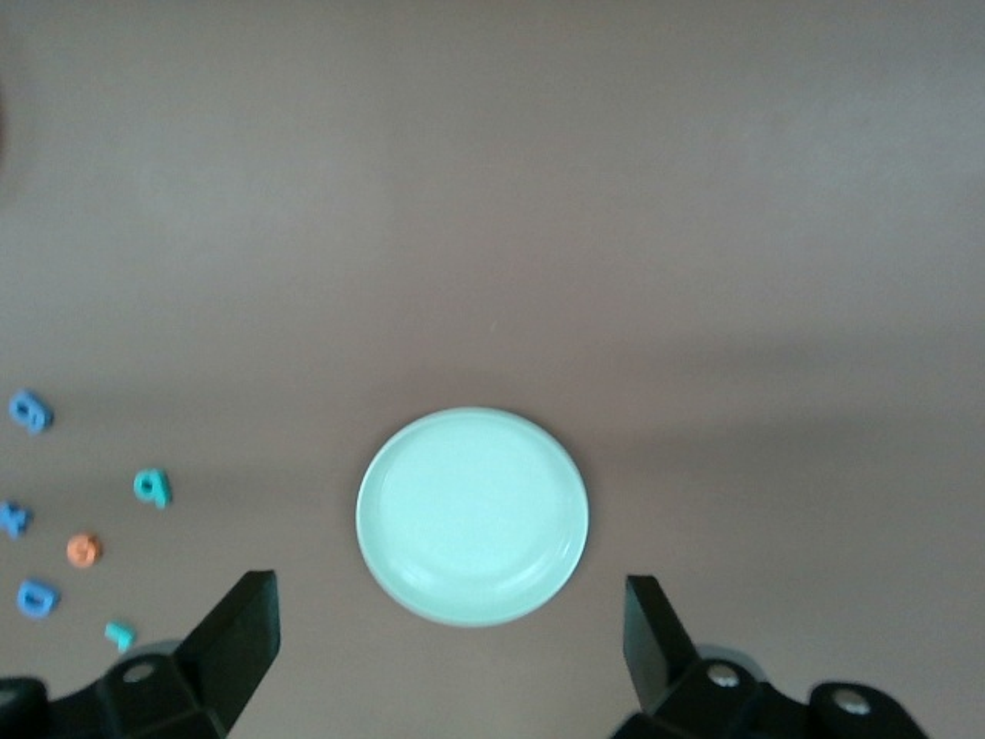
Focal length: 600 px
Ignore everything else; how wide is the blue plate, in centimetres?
20 cm.

